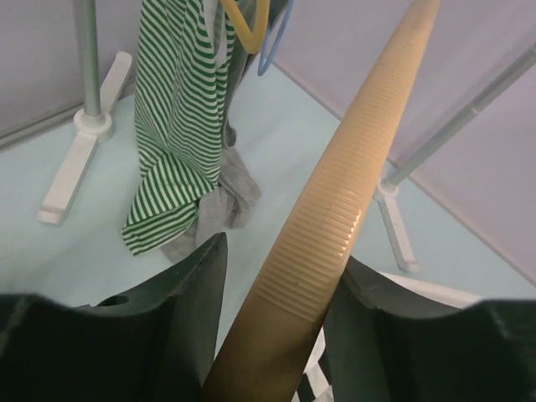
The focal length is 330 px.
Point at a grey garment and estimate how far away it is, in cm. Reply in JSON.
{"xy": [224, 201], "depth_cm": 52.5}
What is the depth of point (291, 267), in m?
0.104
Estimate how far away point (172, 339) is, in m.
0.072
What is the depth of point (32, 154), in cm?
48.8
